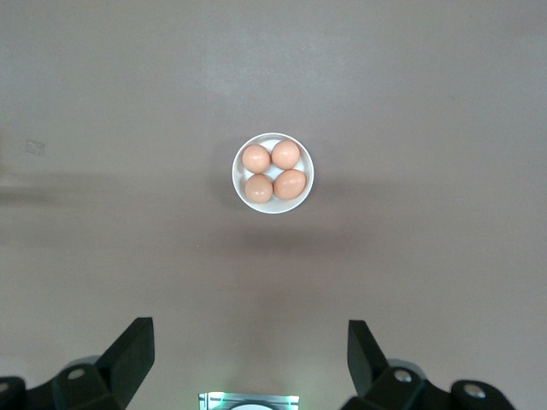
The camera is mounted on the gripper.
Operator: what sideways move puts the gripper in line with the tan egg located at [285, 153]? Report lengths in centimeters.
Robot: Right: 2.8 cm.
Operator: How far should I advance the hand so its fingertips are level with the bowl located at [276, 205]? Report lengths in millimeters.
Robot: 347 mm.
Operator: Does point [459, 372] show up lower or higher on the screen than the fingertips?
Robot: Lower.
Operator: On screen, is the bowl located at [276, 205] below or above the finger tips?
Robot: Above.
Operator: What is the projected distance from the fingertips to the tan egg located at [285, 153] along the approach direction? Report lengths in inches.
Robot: 12.6 in.
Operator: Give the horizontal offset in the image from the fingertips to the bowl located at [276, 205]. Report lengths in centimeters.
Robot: Right: 1.5 cm.
